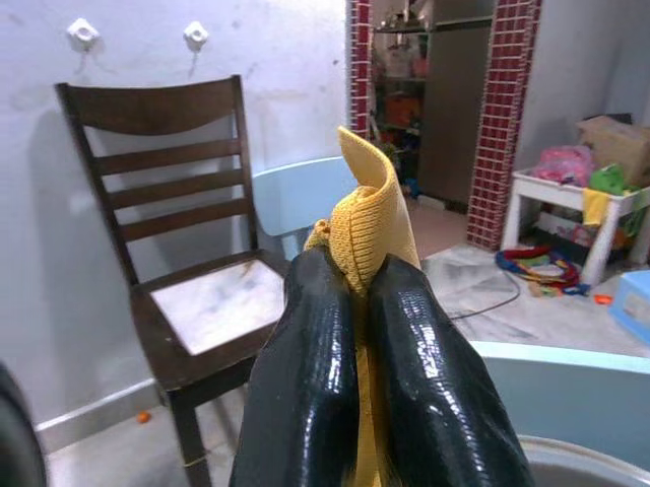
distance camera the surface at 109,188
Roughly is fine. 0.91 m
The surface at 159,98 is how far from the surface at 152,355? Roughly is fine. 0.55 m
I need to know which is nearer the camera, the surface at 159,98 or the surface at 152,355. the surface at 152,355
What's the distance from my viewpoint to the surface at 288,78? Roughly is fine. 1.09 m
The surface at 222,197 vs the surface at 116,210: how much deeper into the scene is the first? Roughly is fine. 0.18 m
